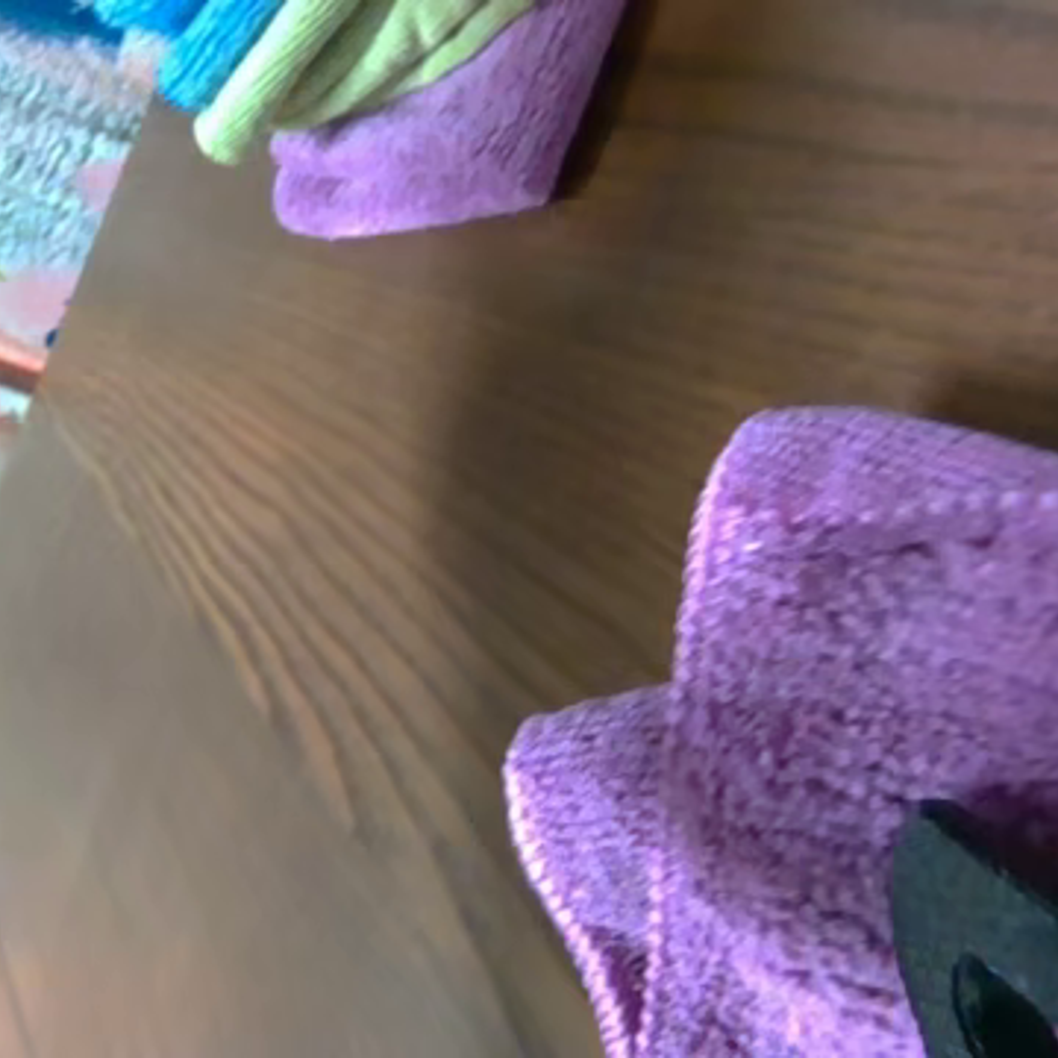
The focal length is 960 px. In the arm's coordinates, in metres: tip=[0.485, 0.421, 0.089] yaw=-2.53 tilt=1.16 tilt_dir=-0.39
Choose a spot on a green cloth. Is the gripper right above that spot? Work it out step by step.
Green cloth: pixel (348, 54)
Where the gripper would land: (584, 890)
Offset right in the image: about -0.085 m
Offset up in the image: about 0.239 m
Image right, in the arm's axes = (cos(yaw), sin(yaw)) = (cos(-2.53), sin(-2.53)) = (-0.819, -0.574)
Image up, in the arm's axes = (-sin(yaw), cos(yaw)) = (0.574, -0.819)
Move = offset right * image right + offset up * image up = -0.085 * (-0.819, -0.574) + 0.239 * (0.574, -0.819) = (0.207, -0.147) m
New position = tip + move = (0.485, 0.421) + (0.207, -0.147) = (0.692, 0.274) m
Distance to move = sqrt(0.207^2 + (-0.147)^2) = 0.254 m
Lined up (within 0.02 m)? 0.254 >= 0.02, so no
